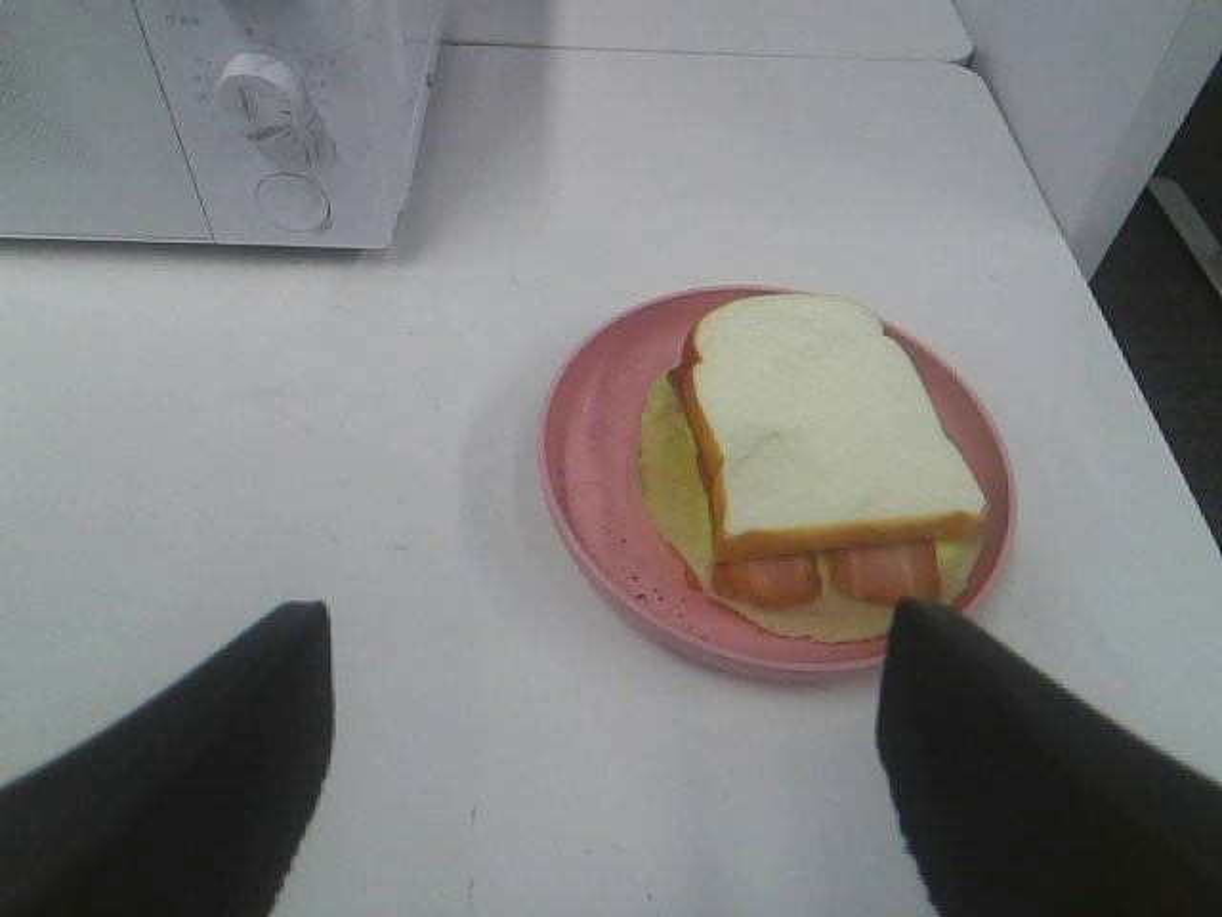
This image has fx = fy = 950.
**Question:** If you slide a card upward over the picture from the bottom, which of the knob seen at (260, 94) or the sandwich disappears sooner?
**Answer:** the sandwich

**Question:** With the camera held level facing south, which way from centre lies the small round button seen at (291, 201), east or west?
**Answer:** east

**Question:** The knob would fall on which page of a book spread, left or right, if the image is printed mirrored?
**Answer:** right

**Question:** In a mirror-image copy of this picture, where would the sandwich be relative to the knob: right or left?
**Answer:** left

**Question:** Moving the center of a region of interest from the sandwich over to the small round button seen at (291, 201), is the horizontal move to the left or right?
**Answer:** left

